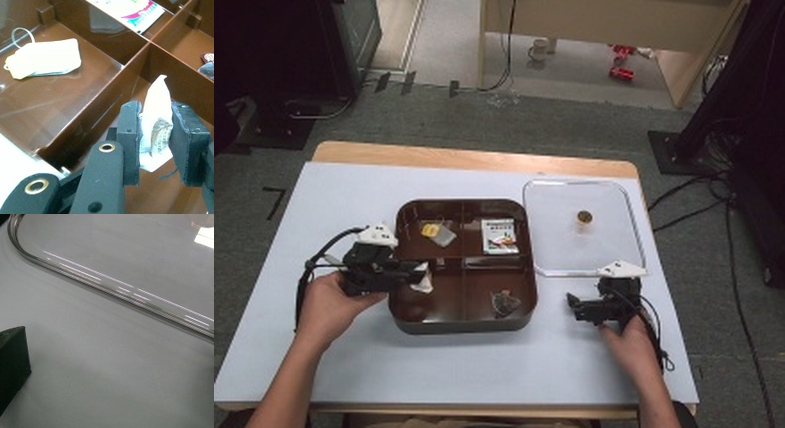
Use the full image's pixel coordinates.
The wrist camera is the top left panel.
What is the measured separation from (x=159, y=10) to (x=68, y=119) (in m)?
0.189

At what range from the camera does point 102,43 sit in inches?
8.03

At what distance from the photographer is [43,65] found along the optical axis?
19.1 centimetres

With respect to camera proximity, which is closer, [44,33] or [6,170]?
[6,170]

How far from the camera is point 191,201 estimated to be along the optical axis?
0.498 feet

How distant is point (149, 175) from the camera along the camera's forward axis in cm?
16.1

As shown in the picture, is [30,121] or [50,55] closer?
[30,121]

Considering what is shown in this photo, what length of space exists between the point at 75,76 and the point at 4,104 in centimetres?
6.5

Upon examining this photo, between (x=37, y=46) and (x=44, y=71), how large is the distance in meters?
0.029

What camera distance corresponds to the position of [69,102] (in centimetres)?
18.5

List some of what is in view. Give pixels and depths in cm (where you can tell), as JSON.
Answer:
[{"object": "string", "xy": [30, 35]}, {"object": "white tea bag", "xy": [156, 127], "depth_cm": 8.9}]

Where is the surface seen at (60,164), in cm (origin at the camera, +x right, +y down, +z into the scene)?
(-3.4, 4.3, 15.0)

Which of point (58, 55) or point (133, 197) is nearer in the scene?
point (133, 197)

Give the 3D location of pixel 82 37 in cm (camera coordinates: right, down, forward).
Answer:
(-2.6, -7.6, 21.9)

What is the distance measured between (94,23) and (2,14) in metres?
0.081

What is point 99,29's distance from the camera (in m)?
0.192

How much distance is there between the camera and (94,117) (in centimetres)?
15.5

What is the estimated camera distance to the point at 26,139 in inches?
6.63
